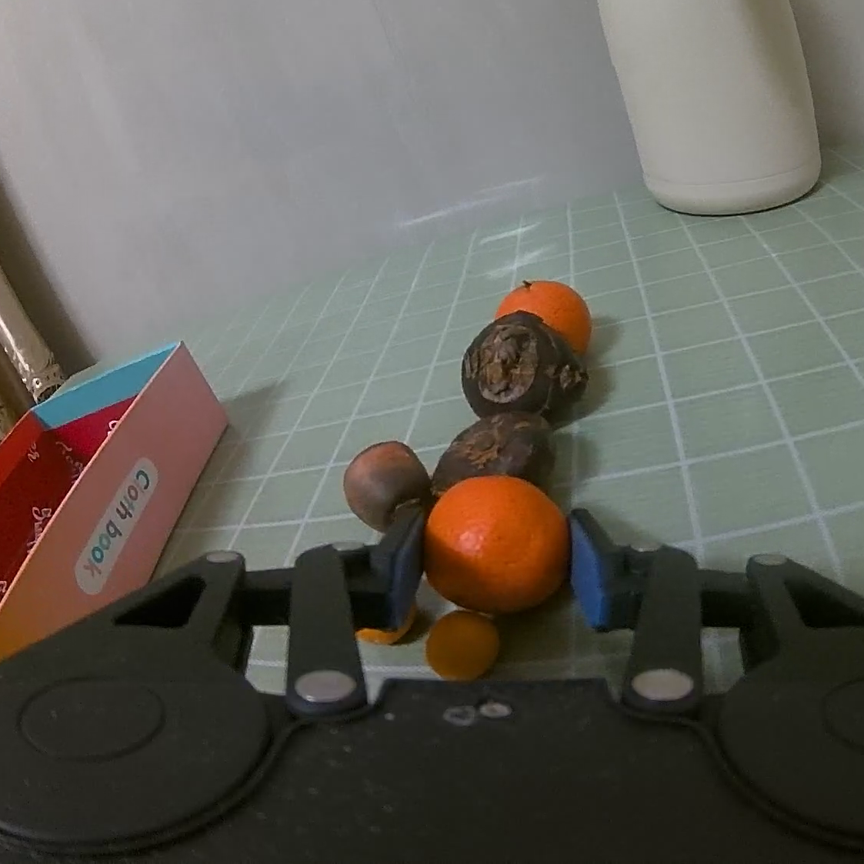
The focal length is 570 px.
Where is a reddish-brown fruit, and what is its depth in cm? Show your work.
Location: (381, 484)
Opposite edges: (349, 507), (419, 459)
Size in pixels = √((419 − 349)² + (507 − 459)²) = 85 px
True size ≈ 2.8 cm
Distance from the camera = focal length × true size / size in pixels = 570 × 2.8 / 85 = 18.8 cm
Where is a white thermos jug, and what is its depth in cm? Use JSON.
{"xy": [711, 49], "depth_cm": 25.8}
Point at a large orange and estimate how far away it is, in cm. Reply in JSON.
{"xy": [497, 545], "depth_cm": 11.9}
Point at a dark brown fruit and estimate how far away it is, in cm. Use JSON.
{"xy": [495, 457], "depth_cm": 16.9}
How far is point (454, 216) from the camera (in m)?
0.47
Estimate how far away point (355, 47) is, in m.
0.40
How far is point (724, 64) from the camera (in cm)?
26.1
